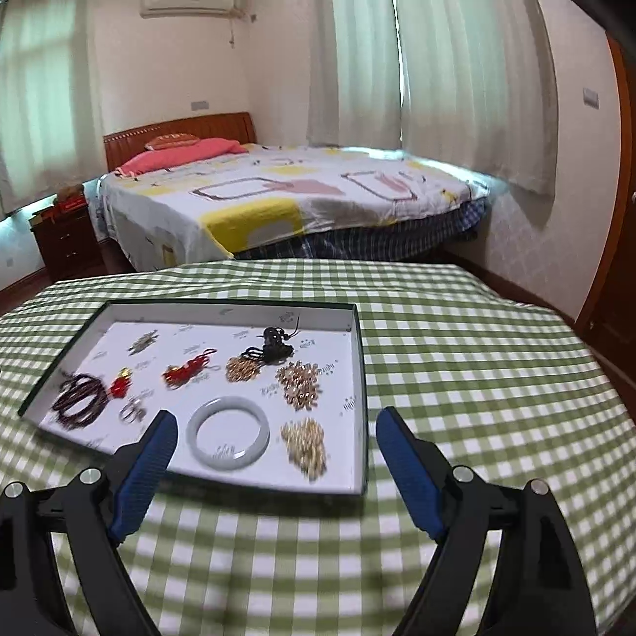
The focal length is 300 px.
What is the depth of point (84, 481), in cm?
6.7
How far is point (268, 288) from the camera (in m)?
0.41
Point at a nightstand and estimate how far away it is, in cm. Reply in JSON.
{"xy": [66, 241], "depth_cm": 167.7}
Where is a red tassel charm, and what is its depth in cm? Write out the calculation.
Location: (175, 376)
Opposite edges: (164, 380), (209, 360)
Size in the image = sqrt((209 - 164)**2 + (380 - 360)**2) = 49 px
Physical size ~ 5.2 cm
Distance = focal length * physical size / size in the image = 300 * 5.2 / 49 = 31.8 cm
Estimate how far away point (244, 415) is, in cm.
25.9
